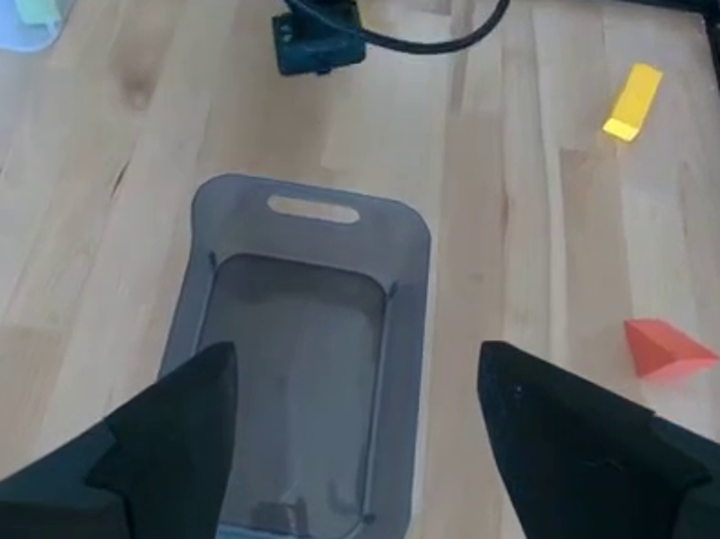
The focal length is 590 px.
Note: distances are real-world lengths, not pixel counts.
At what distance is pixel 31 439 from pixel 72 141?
224 mm

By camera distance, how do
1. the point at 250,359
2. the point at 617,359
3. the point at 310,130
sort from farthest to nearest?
the point at 310,130 > the point at 617,359 > the point at 250,359

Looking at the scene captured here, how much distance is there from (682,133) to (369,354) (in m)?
0.338

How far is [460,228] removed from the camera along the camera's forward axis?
44.8 centimetres

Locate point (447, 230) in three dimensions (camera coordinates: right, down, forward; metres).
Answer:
(0.063, -0.029, 0.445)

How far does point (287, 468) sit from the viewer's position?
1.160 feet

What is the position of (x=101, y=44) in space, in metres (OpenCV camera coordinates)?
(-0.218, -0.189, 0.477)

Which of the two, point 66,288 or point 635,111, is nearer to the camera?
point 66,288

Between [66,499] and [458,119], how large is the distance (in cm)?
47.7

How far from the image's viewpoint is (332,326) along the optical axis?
399mm

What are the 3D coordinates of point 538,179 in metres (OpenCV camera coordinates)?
(0.139, -0.071, 0.478)

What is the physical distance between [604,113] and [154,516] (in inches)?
21.01

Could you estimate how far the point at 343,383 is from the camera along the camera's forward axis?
38.3 centimetres

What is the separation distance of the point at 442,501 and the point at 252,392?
0.134m

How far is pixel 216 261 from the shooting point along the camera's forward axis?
1.314 feet

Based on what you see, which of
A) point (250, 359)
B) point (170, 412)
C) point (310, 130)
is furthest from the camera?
point (310, 130)

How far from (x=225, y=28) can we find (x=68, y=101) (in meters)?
0.147

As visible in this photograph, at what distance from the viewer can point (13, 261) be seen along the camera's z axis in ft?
1.268

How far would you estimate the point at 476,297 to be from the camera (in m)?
0.424

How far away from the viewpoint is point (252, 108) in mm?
471

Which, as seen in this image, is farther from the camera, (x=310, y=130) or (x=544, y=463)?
(x=310, y=130)

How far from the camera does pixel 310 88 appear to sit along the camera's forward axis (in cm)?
48.7
